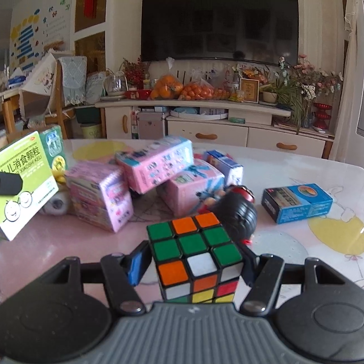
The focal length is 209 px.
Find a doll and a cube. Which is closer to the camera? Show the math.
Doll: at (236, 210), depth: about 20.2 cm
Cube: at (197, 252), depth: about 10.6 cm
Compare the depths: 10.6 < 20.2
Answer: cube
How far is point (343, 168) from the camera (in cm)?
40.5
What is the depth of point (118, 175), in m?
0.219
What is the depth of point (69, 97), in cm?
127.3
